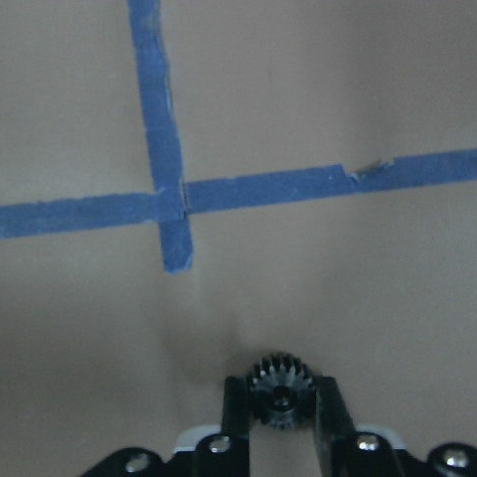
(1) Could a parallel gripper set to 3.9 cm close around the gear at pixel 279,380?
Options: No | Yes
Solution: Yes
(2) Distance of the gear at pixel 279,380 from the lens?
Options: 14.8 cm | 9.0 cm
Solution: 14.8 cm
